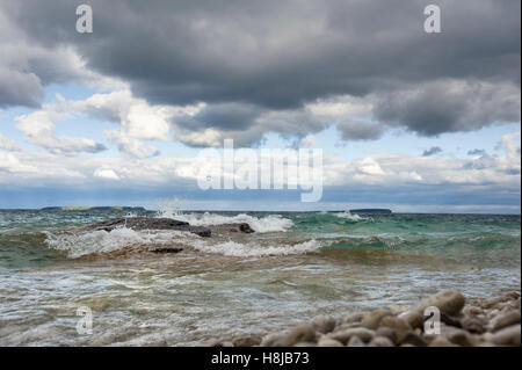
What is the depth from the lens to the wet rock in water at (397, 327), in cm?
308.8
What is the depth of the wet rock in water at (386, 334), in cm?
298.6
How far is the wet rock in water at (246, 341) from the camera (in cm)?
375.9
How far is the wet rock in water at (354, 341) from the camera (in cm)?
289.8
